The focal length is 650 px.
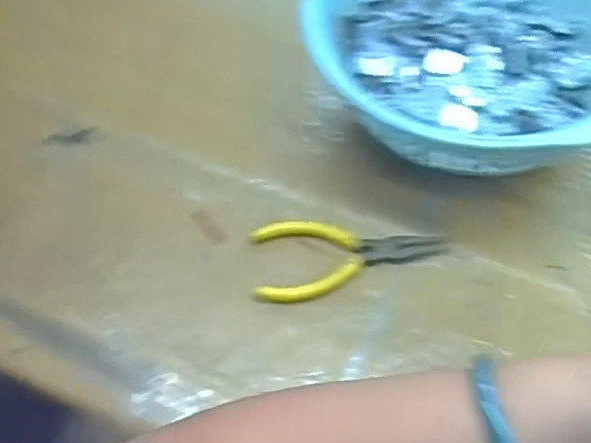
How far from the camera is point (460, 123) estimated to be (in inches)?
16.38

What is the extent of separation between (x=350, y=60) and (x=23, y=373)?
28.4 centimetres

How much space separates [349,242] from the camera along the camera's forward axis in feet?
1.40

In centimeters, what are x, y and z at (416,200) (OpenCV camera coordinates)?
(8.2, -1.3, 43.7)

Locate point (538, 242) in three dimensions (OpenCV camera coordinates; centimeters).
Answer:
(15.7, 1.4, 40.8)

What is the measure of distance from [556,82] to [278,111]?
0.674ft

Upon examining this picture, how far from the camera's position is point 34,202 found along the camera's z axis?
1.537ft

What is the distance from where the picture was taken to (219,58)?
58.4cm

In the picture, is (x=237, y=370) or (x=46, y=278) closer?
(x=237, y=370)

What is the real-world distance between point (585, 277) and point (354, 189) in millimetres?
163

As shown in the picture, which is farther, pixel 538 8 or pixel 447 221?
pixel 538 8

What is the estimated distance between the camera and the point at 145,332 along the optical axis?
40.8 cm

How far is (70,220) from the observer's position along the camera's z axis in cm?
45.8

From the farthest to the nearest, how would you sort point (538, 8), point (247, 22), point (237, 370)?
point (247, 22)
point (538, 8)
point (237, 370)

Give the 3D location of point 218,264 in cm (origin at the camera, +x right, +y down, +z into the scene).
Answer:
(-4.9, 3.0, 42.8)

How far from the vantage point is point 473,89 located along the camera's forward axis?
1.403 feet

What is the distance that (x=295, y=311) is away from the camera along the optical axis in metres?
0.41

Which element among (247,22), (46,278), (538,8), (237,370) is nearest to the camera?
(237,370)

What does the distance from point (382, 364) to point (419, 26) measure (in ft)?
0.75

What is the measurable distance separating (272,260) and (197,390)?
0.10 metres

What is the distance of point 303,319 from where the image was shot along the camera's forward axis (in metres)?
0.40

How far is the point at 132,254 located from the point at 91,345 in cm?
6.6
